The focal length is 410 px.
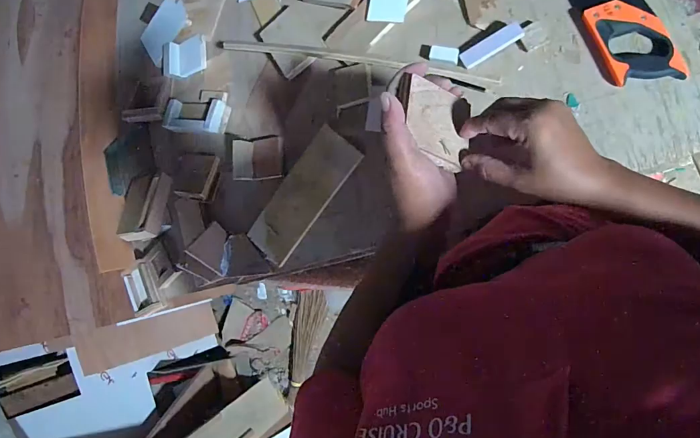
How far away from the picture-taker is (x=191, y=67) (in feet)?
2.414

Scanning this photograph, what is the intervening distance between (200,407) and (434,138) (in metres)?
1.502

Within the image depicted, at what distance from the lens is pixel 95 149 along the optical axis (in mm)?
1217

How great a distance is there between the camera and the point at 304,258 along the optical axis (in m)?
0.672

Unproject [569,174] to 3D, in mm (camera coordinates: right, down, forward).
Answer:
(170, -34, 288)

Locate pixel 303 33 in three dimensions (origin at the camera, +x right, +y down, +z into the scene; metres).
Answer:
(-0.084, -0.301, 0.627)

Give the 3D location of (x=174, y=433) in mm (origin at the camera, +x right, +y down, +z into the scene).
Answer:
(-665, 767, 1252)

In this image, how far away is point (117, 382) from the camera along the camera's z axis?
1.146m

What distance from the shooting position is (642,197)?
0.280 meters

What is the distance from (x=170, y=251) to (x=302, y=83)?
425mm

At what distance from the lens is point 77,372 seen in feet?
3.409

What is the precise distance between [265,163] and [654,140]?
0.601 m

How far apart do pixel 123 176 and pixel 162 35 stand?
316 millimetres

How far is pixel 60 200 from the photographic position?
1094 millimetres

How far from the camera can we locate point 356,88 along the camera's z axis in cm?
61.1

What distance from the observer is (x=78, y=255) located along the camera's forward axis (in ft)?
3.511
